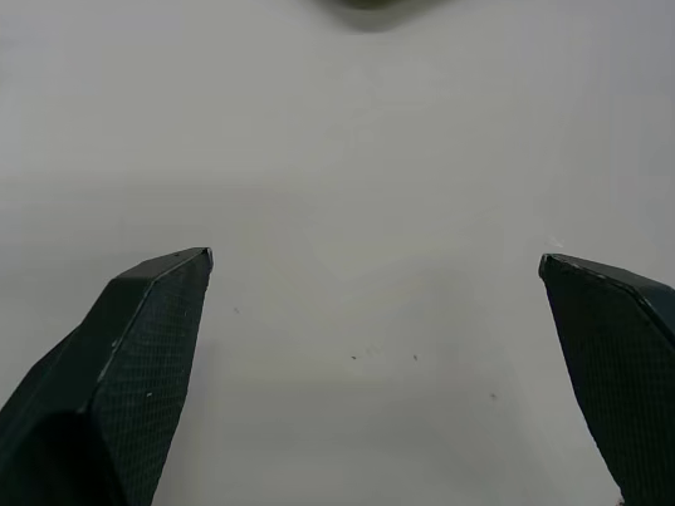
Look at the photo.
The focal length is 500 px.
How do the surface at (313,14) and the surface at (606,453) compare, which is closer to the camera?
A) the surface at (606,453) B) the surface at (313,14)
A)
How far from the camera would you say the surface at (43,374) is?
A) 0.029 m B) 0.062 m
B)
Can you tell if the surface at (164,374) is more than 0.04 m away from the camera?
A) Yes B) No
A)
The surface at (162,306) to the surface at (43,374), how far?
0.019 m.
What's the depth of the surface at (336,23) in this frame?
A) 0.351 m B) 0.191 m C) 0.645 m
B)
Need depth of the surface at (634,501) from the camera.
A) 0.133 m B) 0.070 m
B)
At what distance from the camera does the surface at (162,306) appear?
A) 0.042 m B) 0.077 m
B)
